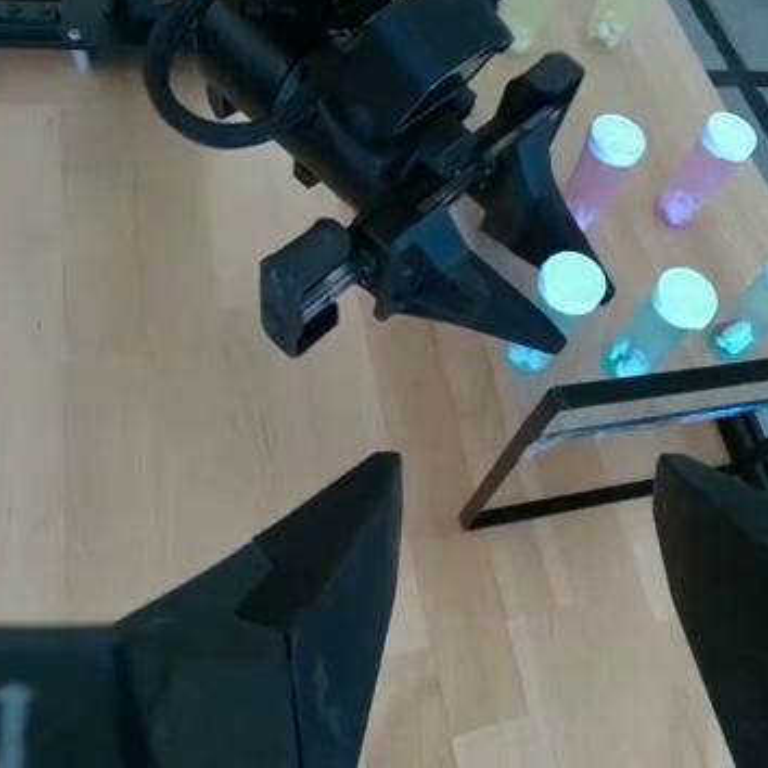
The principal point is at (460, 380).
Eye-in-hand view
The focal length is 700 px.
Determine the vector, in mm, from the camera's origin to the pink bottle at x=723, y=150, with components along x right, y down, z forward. (131, -109, 347)
